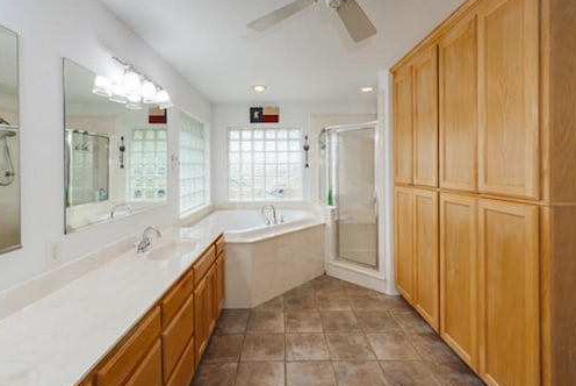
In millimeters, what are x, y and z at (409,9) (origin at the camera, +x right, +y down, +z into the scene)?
(786, -1188, 2190)

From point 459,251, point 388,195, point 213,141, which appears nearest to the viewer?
point 459,251

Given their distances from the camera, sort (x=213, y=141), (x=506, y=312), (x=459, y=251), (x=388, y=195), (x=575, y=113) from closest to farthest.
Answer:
(x=575, y=113) → (x=506, y=312) → (x=459, y=251) → (x=388, y=195) → (x=213, y=141)

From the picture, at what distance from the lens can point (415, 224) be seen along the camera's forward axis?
9.75 ft

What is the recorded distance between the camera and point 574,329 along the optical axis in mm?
1514

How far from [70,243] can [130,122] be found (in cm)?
106

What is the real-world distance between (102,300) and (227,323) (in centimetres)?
168

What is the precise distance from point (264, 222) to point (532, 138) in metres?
3.65

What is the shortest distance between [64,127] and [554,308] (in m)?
2.50

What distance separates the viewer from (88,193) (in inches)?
75.6

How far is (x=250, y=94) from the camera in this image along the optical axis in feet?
14.6

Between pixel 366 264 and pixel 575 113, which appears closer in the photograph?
pixel 575 113

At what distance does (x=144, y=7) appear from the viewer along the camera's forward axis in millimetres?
2079

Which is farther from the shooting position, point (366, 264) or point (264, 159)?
point (264, 159)

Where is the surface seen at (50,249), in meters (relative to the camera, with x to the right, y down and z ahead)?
(-1.12, 0.27, 1.56)

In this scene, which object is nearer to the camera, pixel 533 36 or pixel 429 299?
pixel 533 36

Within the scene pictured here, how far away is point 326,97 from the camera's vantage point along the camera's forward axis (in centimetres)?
463

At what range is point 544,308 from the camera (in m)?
1.56

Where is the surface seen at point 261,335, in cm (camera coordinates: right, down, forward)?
(-22, 116, 273)

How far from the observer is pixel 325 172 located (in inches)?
181

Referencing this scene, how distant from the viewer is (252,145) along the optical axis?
5042 millimetres

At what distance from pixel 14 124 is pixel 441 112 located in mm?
2517

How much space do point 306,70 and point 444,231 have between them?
6.76 feet
